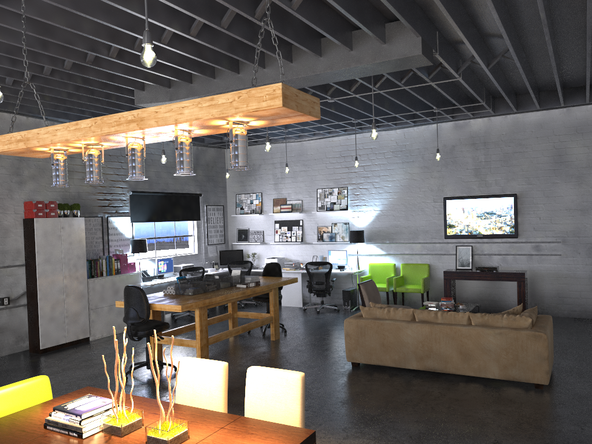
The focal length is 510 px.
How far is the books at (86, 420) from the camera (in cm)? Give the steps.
Opposite edges: (49, 416), (108, 415)
Real span: about 33.8 cm
Span in pixels = sqrt((108 - 49)^2 + (416 - 415)^2) = 59 px
Distance = focal length * real span / span in pixels = 510 * 33.8 / 59 = 292.2 cm
